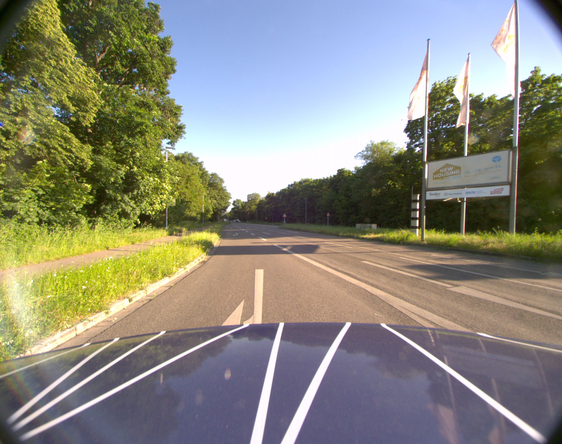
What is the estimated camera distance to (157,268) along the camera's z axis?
591 centimetres

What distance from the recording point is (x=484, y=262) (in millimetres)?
7351

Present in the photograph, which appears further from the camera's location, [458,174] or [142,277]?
[458,174]

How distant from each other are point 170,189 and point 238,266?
1213 cm

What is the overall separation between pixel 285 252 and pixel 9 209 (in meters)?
11.7

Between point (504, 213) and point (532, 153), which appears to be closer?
point (532, 153)

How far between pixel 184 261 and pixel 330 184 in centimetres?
5847

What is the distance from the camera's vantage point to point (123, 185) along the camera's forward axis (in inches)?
532

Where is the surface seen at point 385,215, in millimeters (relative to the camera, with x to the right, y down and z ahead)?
(17765, -1488, 33812)

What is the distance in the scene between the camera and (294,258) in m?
8.63

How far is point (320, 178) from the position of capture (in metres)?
71.8

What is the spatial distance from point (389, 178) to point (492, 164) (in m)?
27.9

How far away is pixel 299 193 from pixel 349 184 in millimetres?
24524

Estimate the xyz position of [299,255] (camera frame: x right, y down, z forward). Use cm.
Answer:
(83, 150, 949)

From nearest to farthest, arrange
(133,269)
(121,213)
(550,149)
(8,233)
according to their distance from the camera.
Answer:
(133,269)
(8,233)
(121,213)
(550,149)

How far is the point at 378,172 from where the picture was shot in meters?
34.7

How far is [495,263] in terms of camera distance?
23.5 ft

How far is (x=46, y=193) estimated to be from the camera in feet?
30.2

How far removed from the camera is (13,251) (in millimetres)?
6734

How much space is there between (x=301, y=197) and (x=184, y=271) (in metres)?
60.8

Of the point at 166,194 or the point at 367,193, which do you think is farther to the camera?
the point at 367,193

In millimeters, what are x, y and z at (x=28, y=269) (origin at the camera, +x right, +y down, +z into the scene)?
(-7819, 1399, 6078)

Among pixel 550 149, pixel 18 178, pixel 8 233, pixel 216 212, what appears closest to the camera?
pixel 8 233
